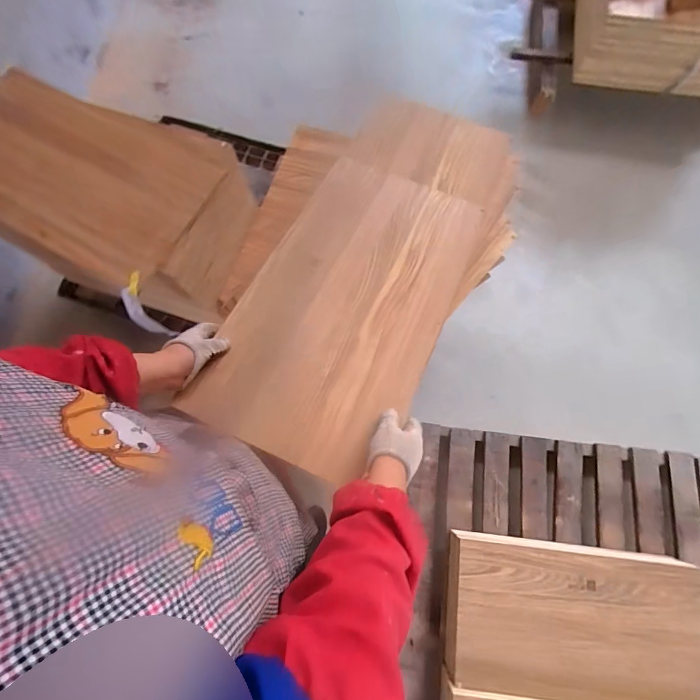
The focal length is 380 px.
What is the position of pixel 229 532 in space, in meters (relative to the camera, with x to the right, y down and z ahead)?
(-0.085, 0.128, 0.265)

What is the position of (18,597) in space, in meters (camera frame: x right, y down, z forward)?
(-0.131, 0.098, 0.149)

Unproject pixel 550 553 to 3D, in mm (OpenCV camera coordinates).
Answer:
(527, 536, 992)

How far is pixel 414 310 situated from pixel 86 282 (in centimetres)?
112.0

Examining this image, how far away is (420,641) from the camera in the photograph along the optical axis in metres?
1.028

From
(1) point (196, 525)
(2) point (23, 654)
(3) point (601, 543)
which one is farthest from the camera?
(3) point (601, 543)

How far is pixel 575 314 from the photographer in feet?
4.239

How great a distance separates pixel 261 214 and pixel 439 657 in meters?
1.332

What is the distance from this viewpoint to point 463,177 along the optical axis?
0.810 meters

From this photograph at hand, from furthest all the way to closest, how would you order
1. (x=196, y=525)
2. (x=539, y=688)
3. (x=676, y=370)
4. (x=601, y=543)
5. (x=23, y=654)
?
(x=676, y=370) > (x=601, y=543) > (x=539, y=688) > (x=196, y=525) > (x=23, y=654)

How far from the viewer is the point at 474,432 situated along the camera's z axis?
118.6 cm

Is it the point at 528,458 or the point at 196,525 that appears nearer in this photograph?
the point at 196,525

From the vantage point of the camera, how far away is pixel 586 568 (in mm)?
977

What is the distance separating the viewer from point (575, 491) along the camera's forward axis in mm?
1117

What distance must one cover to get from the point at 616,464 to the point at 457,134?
1.045 meters

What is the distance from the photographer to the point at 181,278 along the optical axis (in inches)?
34.32

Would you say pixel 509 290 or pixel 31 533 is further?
pixel 509 290

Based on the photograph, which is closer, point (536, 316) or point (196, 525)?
point (196, 525)

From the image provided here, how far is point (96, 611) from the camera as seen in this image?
0.174 m

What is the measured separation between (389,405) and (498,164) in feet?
1.944

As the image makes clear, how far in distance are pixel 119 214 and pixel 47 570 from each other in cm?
84.6

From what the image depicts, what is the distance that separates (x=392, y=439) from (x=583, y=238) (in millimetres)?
1340

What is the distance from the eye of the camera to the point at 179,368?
517 mm
